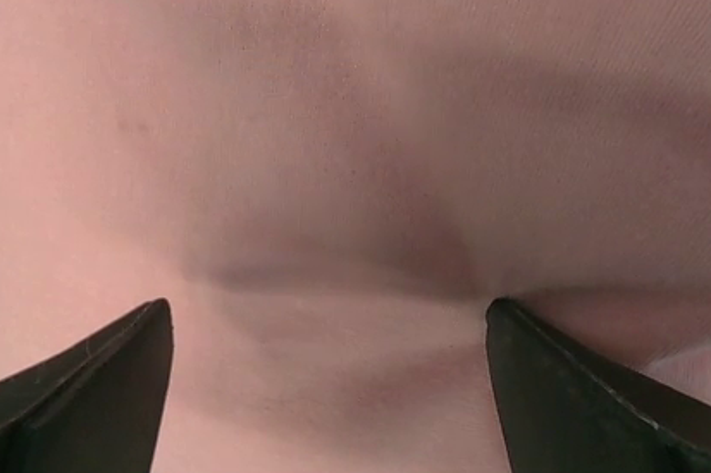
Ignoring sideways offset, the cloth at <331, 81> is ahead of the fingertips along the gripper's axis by 13 millimetres.
